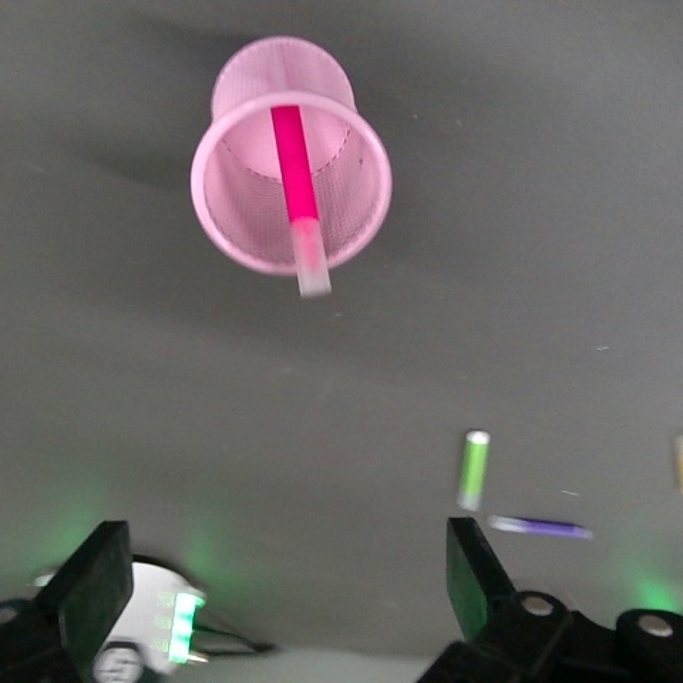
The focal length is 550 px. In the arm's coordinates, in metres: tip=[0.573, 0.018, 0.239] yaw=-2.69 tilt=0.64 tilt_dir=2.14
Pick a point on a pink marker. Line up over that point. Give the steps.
Pink marker: at (313, 278)
Spot straight below the gripper: (275, 272)
Gap right in the picture ≈ 0.018 m
Gap up in the picture ≈ 0.001 m
Picture right, in the arm's axes = (cos(yaw), sin(yaw)) = (cos(-2.69), sin(-2.69)) = (-0.900, -0.436)
Picture up, in the arm's axes = (-sin(yaw), cos(yaw)) = (0.436, -0.900)
Move = gap right · picture right + gap up · picture up = 0.018 · (-0.900, -0.436) + 0.001 · (0.436, -0.900) = (-0.016, -0.009) m
Target = tip + move = (0.573, 0.018) + (-0.016, -0.009) = (0.557, 0.009) m
Distance to move = √((-0.016)² + (-0.009)²) = 0.018 m
Lined up to begin with (within 0.02 m)? 0.018 < 0.02, so yes
